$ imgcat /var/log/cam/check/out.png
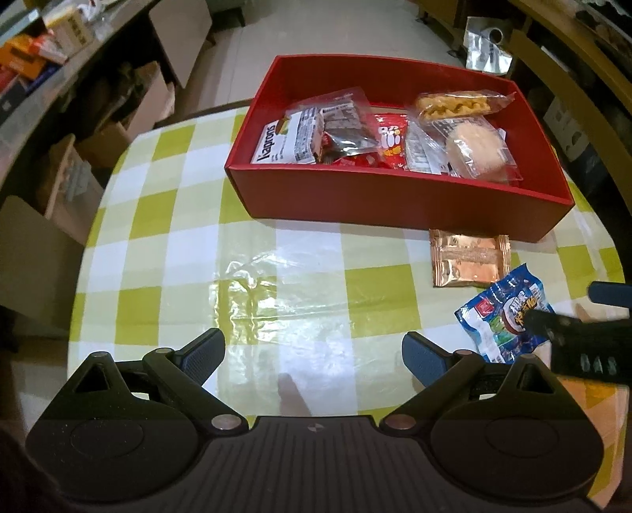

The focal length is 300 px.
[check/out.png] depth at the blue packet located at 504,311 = 195 millimetres
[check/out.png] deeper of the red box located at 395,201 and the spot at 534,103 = the spot at 534,103
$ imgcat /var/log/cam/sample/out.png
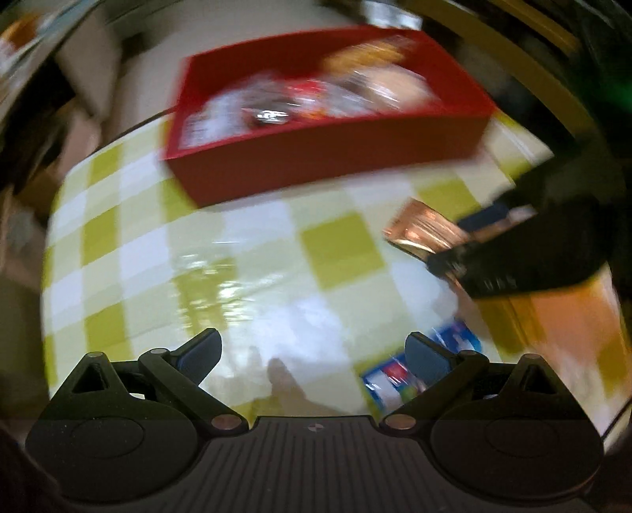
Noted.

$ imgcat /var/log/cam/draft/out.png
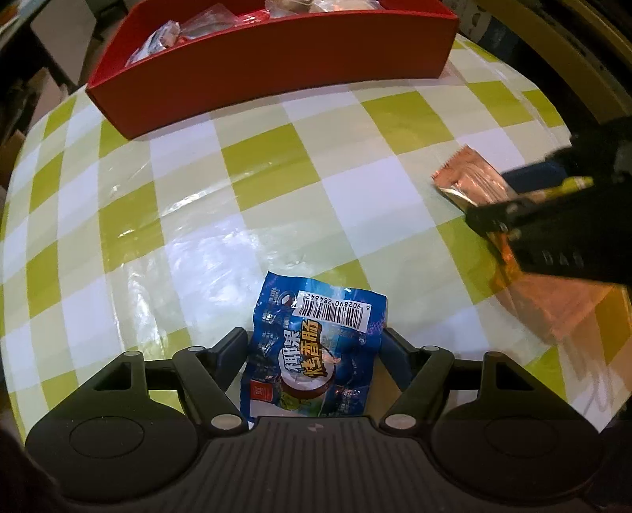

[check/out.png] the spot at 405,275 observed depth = 229 millimetres
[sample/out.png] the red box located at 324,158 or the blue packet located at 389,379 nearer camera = the blue packet
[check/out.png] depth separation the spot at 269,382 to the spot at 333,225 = 45 millimetres
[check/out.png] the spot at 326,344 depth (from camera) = 214 millimetres
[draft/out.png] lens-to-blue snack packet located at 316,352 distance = 137 millimetres
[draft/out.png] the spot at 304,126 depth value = 191 millimetres
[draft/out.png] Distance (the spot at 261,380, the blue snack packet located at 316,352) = 32 millimetres
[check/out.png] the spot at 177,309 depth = 233 millimetres
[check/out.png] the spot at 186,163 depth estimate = 299 millimetres
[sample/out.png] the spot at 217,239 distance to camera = 233 millimetres
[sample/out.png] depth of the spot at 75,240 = 244 millimetres
